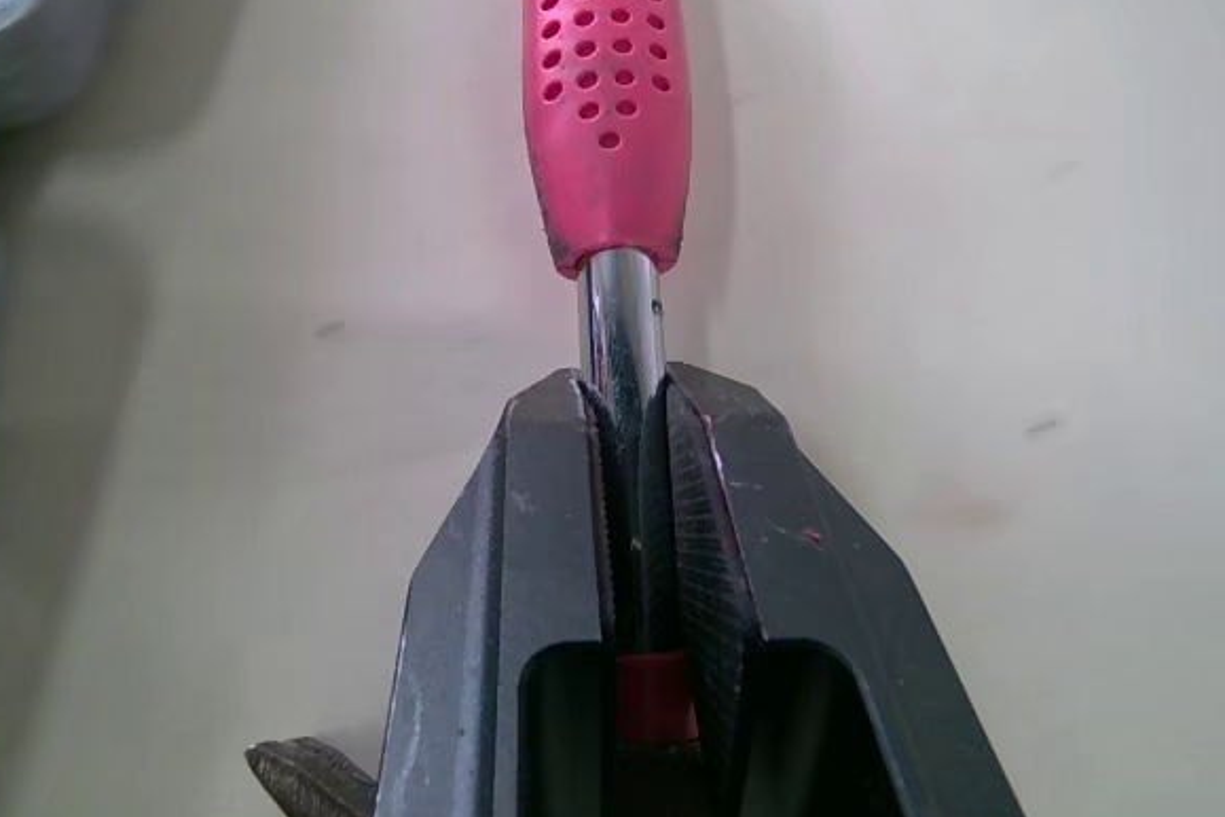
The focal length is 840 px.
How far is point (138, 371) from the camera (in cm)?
10.6
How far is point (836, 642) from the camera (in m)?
0.058
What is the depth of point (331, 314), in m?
0.113
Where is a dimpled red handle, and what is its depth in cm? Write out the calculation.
Pixel: (606, 75)
Opposite edges: (525, 49), (684, 49)
Size in the image = 684 - 525 = 159 px
Real size ≈ 2.1 cm
Depth = focal length · real size / size in the image = 840 · 2.1 / 159 = 11.1 cm
